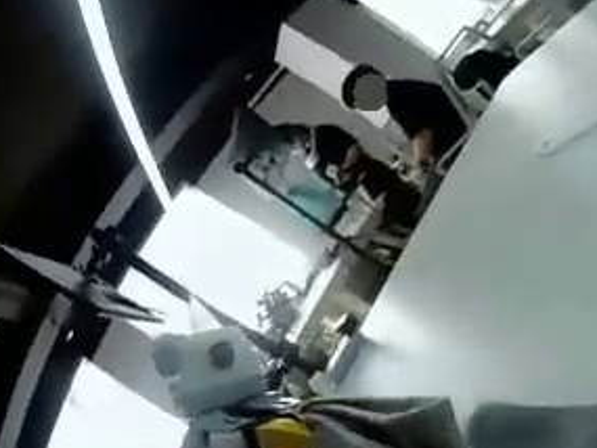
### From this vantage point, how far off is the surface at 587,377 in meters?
Around 0.21 m

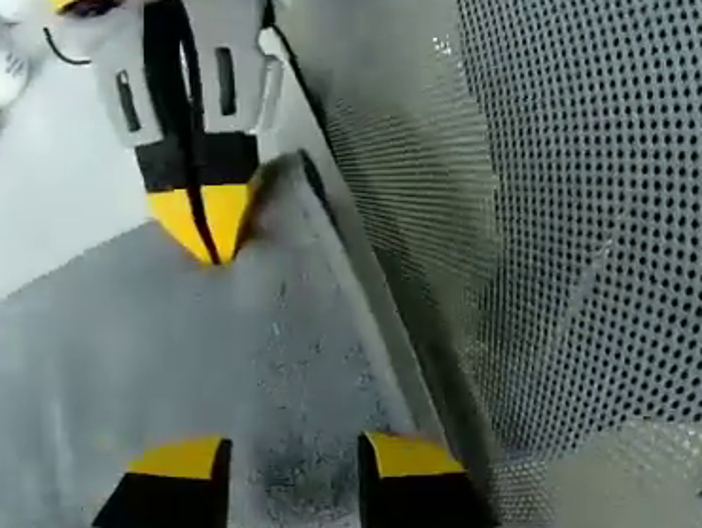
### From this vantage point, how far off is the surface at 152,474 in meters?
Around 0.08 m

